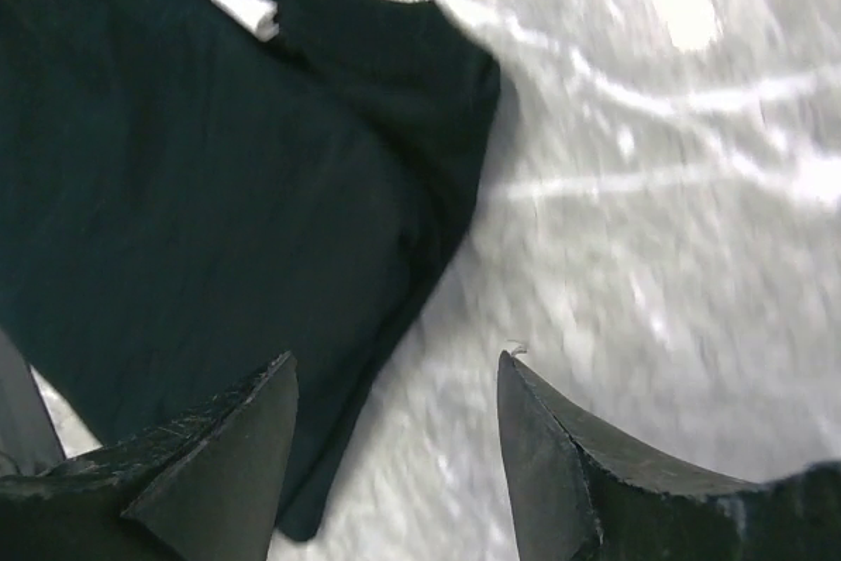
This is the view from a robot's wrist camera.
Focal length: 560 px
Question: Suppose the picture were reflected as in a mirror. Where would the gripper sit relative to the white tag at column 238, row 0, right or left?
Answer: Left.

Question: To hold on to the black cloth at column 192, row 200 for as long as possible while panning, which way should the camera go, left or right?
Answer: Left.

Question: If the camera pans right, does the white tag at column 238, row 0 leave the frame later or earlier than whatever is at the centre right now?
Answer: Earlier.

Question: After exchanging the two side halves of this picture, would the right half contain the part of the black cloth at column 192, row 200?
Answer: Yes.

